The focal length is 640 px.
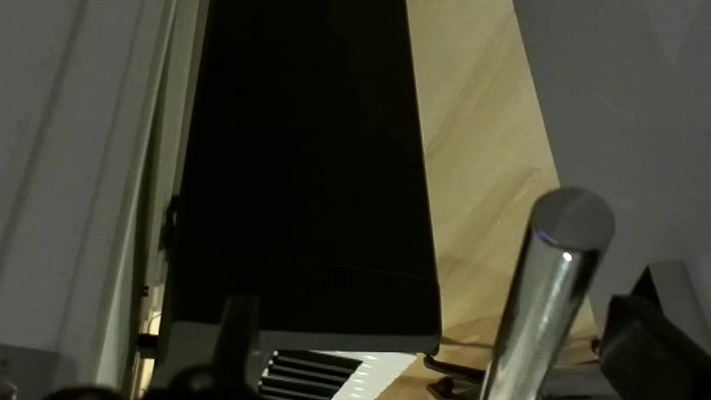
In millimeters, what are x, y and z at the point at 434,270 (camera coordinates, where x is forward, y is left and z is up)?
(678, -83, -75)

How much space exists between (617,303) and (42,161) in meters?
0.256

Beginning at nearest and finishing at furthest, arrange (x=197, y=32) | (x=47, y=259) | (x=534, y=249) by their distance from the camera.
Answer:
(x=534, y=249) < (x=47, y=259) < (x=197, y=32)

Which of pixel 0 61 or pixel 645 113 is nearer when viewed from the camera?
pixel 645 113

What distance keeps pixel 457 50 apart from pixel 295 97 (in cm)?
76.1

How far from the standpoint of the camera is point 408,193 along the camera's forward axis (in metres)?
0.730

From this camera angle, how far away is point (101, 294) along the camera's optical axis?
0.274m

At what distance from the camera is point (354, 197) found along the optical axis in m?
0.703

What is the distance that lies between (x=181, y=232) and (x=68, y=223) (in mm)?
334

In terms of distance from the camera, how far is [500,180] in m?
1.808

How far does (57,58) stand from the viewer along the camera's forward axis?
1.094 ft

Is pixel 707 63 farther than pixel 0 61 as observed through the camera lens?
No

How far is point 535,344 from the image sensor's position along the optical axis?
0.560ft

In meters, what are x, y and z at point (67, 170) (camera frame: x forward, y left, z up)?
(0.298, 0.138, 0.014)

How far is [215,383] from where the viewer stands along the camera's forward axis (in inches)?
4.37

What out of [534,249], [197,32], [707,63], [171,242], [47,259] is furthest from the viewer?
[197,32]

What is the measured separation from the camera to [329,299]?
2.035ft

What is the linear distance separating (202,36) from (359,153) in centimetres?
24.2

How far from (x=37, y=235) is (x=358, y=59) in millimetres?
620

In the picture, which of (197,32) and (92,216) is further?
(197,32)

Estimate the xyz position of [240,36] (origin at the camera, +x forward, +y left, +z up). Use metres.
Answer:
(0.805, 0.144, 0.203)

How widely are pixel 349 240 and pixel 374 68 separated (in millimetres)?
276

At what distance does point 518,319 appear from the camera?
16.6cm
